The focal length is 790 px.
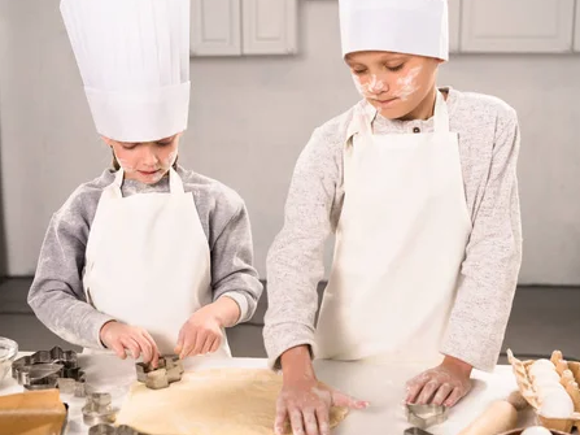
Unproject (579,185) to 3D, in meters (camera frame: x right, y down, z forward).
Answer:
(1.39, -0.16, 3.81)

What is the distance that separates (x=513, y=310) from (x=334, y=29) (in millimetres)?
1530

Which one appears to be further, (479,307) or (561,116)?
(561,116)

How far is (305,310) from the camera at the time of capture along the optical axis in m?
1.20

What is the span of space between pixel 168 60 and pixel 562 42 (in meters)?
2.81

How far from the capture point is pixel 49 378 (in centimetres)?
112

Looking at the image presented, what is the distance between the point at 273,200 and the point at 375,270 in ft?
8.66

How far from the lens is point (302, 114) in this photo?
3.80 metres

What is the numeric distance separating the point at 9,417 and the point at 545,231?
3.32m

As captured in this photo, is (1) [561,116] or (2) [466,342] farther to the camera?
(1) [561,116]

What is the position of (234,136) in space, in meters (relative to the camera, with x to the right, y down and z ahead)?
(-0.27, -0.39, 3.85)

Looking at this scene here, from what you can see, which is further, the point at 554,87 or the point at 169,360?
the point at 554,87

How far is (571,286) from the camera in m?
3.91

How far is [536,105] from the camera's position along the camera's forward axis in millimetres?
3747

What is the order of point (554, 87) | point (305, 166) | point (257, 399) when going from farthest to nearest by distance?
point (554, 87)
point (305, 166)
point (257, 399)

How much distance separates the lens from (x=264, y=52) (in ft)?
12.0

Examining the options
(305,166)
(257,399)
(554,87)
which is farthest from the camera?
(554,87)

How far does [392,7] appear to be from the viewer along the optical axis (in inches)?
45.8

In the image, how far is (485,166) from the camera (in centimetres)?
123

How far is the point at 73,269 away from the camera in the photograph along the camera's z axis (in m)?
1.36

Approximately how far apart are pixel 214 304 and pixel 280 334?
178 millimetres

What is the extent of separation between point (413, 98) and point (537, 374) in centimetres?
44

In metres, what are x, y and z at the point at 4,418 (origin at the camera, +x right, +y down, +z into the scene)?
(-0.34, 0.24, 0.94)
